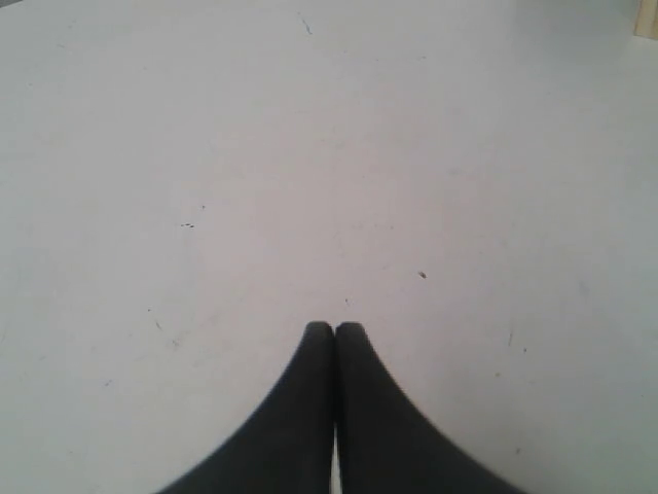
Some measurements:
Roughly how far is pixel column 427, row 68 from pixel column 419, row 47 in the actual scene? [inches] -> 1.2 in.
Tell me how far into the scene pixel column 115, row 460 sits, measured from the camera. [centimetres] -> 23.9 cm.
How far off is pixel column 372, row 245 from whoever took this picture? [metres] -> 0.295 m.
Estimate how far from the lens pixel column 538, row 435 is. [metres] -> 0.208 m.
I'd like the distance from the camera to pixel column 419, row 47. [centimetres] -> 41.9 cm.
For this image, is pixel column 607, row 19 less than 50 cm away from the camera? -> Yes.
